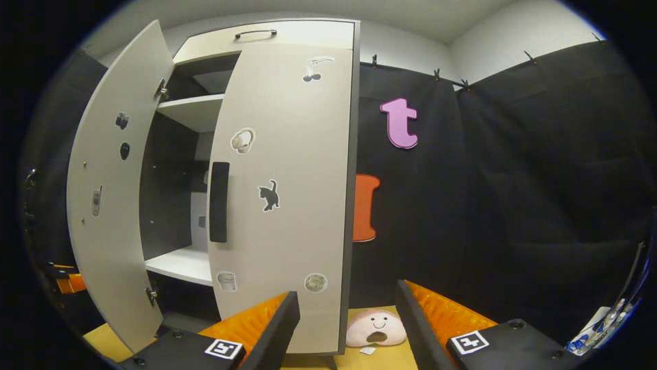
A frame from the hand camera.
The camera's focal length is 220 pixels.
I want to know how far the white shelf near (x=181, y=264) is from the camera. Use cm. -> 42.9 cm
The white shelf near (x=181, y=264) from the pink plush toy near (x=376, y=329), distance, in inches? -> 23.7 in
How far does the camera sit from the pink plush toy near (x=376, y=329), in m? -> 0.518 m
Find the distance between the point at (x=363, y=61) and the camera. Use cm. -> 104.4 cm
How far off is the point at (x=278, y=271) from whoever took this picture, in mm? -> 379 mm
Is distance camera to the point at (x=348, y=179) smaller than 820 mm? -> Yes
